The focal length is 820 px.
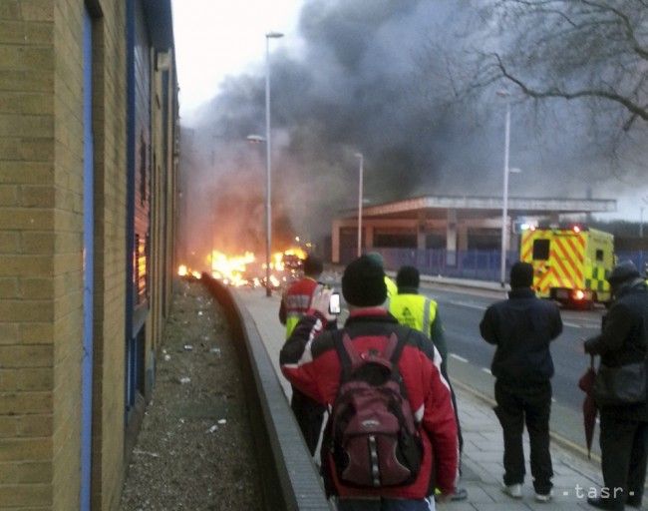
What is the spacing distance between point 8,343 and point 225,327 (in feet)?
42.2

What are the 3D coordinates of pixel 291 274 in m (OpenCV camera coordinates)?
(-1.39, 0.83, 35.06)

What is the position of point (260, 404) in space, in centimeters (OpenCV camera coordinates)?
(-44, 104, 571)

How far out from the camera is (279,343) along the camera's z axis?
12.5 meters

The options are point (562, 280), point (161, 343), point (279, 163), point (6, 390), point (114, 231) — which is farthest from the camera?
point (279, 163)

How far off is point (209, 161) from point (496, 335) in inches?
1218

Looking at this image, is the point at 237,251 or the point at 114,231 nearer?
the point at 114,231

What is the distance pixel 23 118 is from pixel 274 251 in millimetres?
38928

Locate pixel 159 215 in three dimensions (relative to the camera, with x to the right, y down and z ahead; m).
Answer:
(-2.30, -0.56, 11.41)

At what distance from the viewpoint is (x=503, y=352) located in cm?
508

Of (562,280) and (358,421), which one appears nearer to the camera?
(358,421)

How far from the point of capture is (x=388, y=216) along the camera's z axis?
2174 inches

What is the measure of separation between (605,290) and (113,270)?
20.2 meters

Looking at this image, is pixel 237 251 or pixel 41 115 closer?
pixel 41 115

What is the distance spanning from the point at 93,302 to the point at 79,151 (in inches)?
39.8

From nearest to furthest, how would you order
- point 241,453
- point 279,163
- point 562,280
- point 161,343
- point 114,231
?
point 114,231, point 241,453, point 161,343, point 562,280, point 279,163

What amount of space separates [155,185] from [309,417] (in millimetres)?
5511

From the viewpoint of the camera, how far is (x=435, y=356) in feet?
8.75

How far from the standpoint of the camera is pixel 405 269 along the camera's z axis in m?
5.29

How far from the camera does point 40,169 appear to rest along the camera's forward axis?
8.04ft

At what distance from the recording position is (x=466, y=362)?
1205cm

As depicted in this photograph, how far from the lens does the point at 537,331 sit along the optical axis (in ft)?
16.4

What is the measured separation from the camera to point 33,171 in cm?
244
